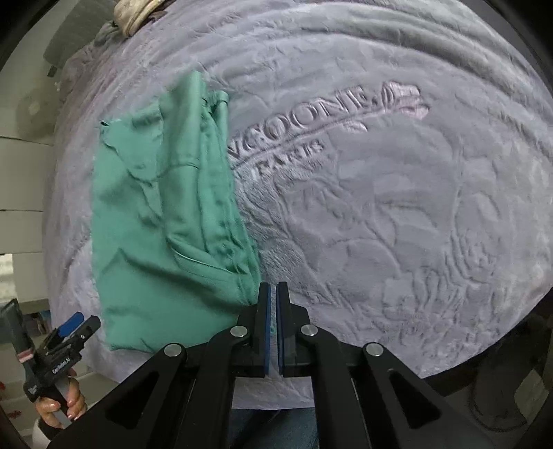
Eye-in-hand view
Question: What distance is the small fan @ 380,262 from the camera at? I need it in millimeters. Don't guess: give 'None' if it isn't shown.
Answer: None

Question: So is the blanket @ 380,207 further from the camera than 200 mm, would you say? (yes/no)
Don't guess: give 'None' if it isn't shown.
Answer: No

